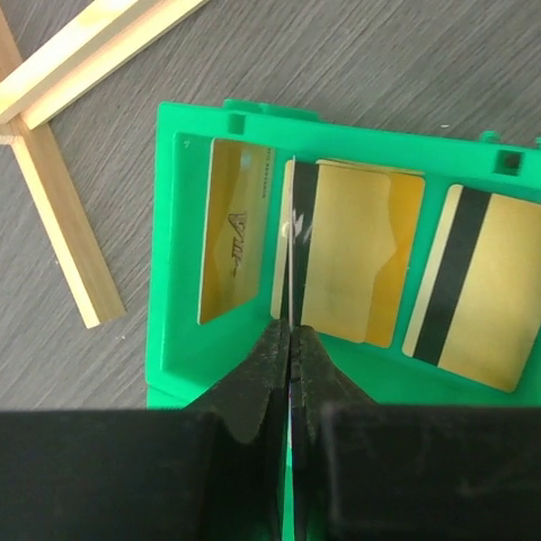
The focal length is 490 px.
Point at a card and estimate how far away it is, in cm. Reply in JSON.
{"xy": [504, 236], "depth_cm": 20.8}
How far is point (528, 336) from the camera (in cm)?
21.3
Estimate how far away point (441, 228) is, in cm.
21.9
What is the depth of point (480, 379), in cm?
22.7
